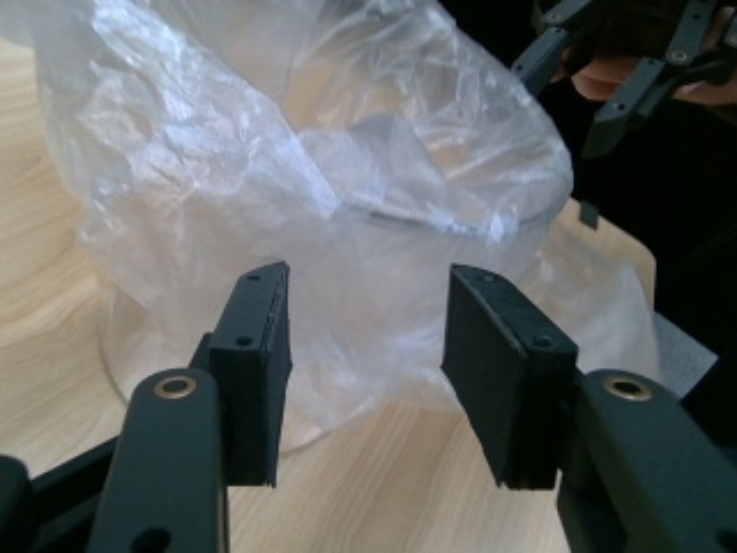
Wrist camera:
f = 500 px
Q: Estimate the distance from the camera to pixel (190, 427).
[1] 5.9 centimeters
[2] 11.9 centimeters
A: [1] 5.9 centimeters
Q: Judging from the image, how far is pixel (401, 422) from pixel (583, 277)?
[1] 16.6 centimeters
[2] 41.3 centimeters
[3] 10.5 centimeters
[4] 26.2 centimeters
A: [4] 26.2 centimeters
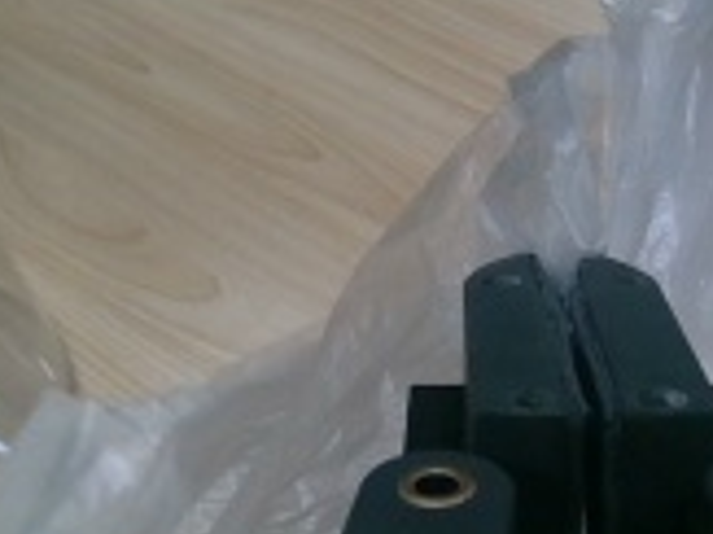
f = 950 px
Q: Estimate the distance from the camera to pixel (45, 155).
[1] 54.5 centimeters
[2] 37.3 centimeters
[3] 79.7 centimeters
A: [2] 37.3 centimeters
Q: Judging from the image, how far is pixel (395, 124) from pixel (242, 45)?
[1] 16.6 centimeters
[2] 8.7 centimeters
A: [2] 8.7 centimeters
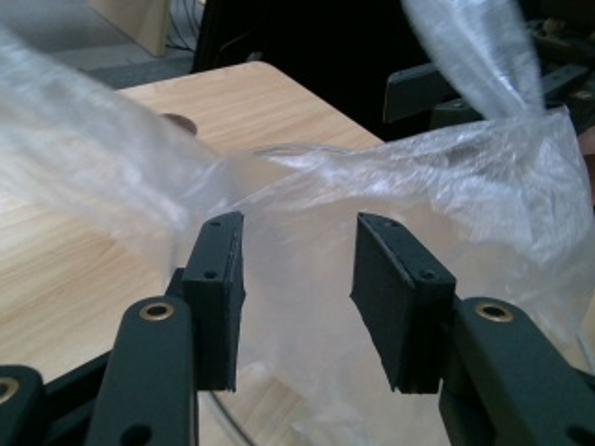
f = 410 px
Q: Estimate the distance from the camera to pixel (131, 361).
[1] 5.7 centimeters
[2] 2.9 centimeters
[3] 1.5 centimeters
[4] 11.1 centimeters
A: [1] 5.7 centimeters
Q: Judging from the image, how far is pixel (430, 296) from pixel (194, 45)?
[1] 220.2 centimeters
[2] 440.0 centimeters
A: [1] 220.2 centimeters
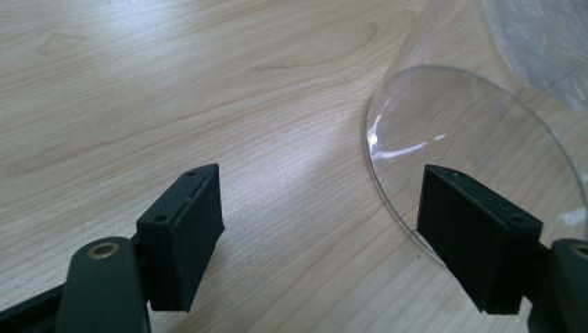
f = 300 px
Q: Estimate the distance from the camera to pixel (96, 229).
[1] 11.3 centimeters
[2] 4.0 centimeters
[3] 6.8 centimeters
[4] 2.4 centimeters
A: [1] 11.3 centimeters
Q: Judging from the image, how far is pixel (203, 305) from pixel (541, 47)?
[1] 15.1 centimeters
[2] 130.8 centimeters
[3] 63.7 centimeters
[4] 31.0 centimeters
A: [4] 31.0 centimeters
